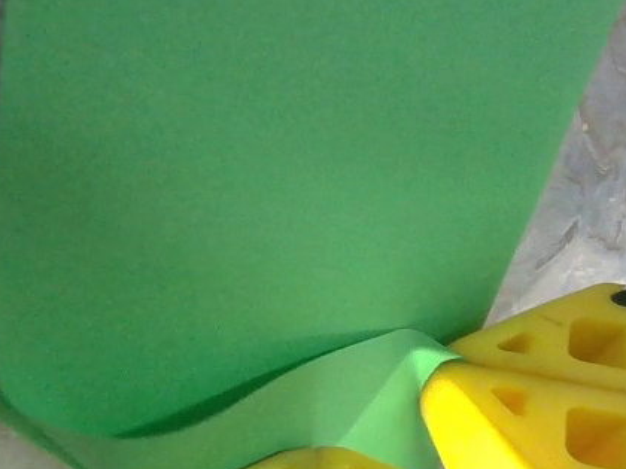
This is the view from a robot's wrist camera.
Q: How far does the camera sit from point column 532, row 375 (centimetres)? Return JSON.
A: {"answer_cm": 10.2}
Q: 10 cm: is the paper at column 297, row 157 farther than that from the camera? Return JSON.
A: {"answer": false}
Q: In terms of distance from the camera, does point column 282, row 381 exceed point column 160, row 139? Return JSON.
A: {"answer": true}
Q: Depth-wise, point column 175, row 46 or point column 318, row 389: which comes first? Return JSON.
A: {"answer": "point column 175, row 46"}
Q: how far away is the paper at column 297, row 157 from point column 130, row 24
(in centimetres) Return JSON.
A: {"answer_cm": 2.6}
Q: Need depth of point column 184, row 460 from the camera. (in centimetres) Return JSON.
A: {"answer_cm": 7.1}
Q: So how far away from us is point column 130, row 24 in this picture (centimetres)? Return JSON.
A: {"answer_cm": 5.2}
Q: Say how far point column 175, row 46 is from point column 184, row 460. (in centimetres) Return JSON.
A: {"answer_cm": 4.9}
